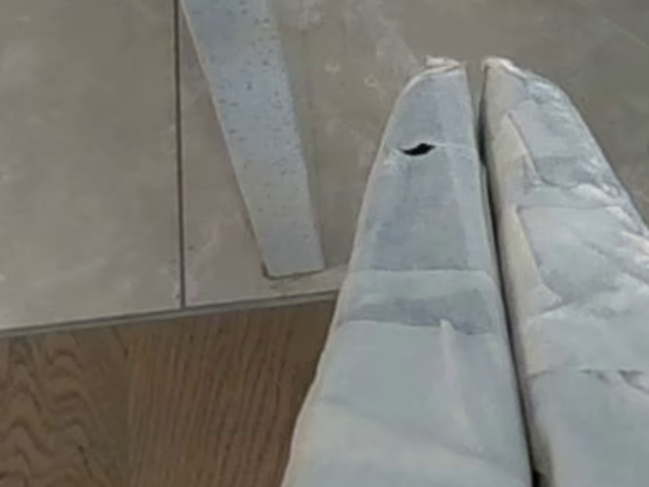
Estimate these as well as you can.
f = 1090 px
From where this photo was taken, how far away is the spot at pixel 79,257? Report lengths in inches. 31.1 inches
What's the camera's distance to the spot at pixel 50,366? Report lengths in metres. 0.756 metres
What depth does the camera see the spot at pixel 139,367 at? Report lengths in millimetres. 750 millimetres
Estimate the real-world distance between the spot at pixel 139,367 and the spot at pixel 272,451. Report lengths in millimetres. 108 millimetres
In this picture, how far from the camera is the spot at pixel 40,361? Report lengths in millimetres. 758 millimetres
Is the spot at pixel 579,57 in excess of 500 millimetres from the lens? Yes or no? Yes
